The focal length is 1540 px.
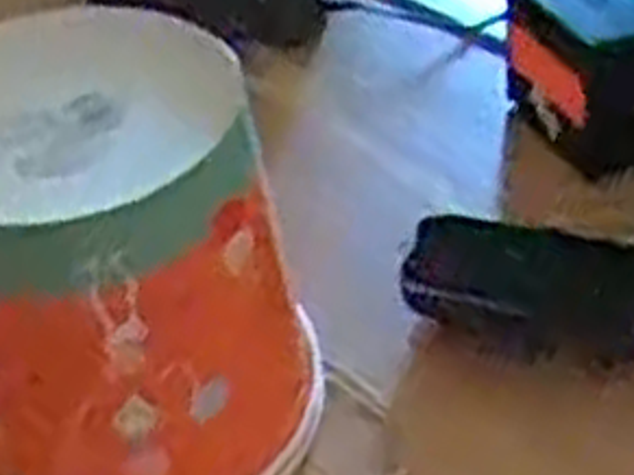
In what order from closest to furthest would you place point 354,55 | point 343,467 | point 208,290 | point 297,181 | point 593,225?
point 208,290
point 343,467
point 593,225
point 297,181
point 354,55

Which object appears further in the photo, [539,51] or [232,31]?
[232,31]

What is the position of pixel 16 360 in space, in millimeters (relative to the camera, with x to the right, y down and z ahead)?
(-99, 41, 510)

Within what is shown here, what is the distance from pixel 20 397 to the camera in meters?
0.518

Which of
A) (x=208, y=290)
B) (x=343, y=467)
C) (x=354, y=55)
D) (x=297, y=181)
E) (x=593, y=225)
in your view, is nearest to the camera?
(x=208, y=290)

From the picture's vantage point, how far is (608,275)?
63.2cm

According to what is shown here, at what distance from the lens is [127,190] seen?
0.499 metres

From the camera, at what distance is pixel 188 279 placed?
51.3 centimetres

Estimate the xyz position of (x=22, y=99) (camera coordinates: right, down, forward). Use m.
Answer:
(-0.103, -0.048, 0.537)

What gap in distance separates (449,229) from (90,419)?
0.656 feet

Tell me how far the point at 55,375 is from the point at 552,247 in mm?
232

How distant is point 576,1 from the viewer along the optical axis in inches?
29.38

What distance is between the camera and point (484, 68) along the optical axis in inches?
30.96

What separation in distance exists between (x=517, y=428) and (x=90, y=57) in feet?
0.689

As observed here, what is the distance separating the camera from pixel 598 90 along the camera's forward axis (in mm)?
714

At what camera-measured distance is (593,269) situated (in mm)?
635

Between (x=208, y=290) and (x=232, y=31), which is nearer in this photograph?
(x=208, y=290)

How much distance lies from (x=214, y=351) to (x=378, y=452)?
88mm

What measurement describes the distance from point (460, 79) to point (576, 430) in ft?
0.848

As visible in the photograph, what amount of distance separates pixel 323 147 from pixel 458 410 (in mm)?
206

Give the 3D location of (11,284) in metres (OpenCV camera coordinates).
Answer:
(-0.098, 0.015, 0.497)

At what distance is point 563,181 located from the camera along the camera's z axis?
693 mm

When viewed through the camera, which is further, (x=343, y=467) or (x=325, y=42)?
(x=325, y=42)
